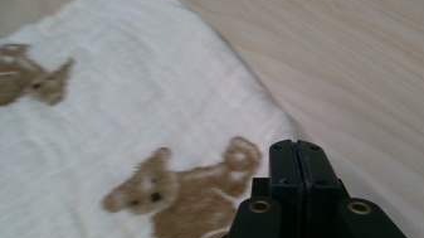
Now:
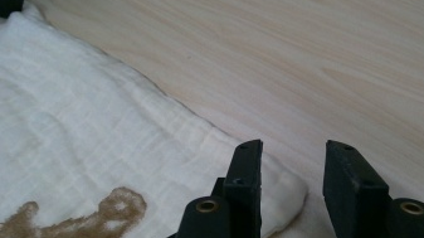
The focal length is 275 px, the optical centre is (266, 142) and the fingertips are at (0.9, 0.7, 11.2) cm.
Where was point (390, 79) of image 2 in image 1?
out of view
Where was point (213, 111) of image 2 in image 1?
[330, 84]
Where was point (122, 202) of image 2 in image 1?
[241, 152]
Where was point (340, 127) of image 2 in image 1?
out of view
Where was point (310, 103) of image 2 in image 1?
out of view
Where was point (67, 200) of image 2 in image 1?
[194, 149]
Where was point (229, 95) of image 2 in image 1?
[346, 70]
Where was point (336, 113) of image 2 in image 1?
out of view
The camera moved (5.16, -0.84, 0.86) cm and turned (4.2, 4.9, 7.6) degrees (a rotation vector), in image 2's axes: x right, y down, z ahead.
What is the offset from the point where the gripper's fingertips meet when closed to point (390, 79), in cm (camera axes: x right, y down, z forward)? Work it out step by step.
In image 1: out of view, so can't triangulate
Depth: about 15.9 cm
Right of the camera = (x - centre x) * depth / focal length = (390 - 266) * 15.9 / 275 = 7.2 cm
Down from the camera = (y - centre y) * depth / focal length = (79 - 142) * 15.9 / 275 = -3.6 cm
From the fingertips = (right, down, depth) - fingertips = (7.2, -3.6, 15.9) - (0.9, 0.7, 11.2) = (6.3, -4.3, 4.7) cm
Between the fingers? no
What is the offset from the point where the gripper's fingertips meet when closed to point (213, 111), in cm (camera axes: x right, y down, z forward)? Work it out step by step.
In image 1: (330, 84)
Lens distortion: small
With the camera's turn undone = (330, 84) rotated by (-4.2, -4.9, -7.6) degrees = (298, 99)
Parallax in x = 298 - 213 = 85 px
Pixels from centre = 298 - 266 = 32 px
Depth = (focal length * move right - pixels from centre * move ahead) / parallax = (275 * 5.16 - 32 * 0.86) / 85 = (1419 - 27.52) / 85 = 1391.48 / 85 = 16.4 cm
Right of the camera = (x - centre x) * depth / focal length = (213 - 266) * 16.4 / 275 = -3.2 cm
Down from the camera = (y - centre y) * depth / focal length = (111 - 142) * 16.4 / 275 = -1.8 cm
From the fingertips = (right, down, depth) - fingertips = (-3.2, -1.8, 16.4) - (0.9, 0.7, 11.2) = (-4.1, -2.5, 5.2) cm
Between the fingers? no
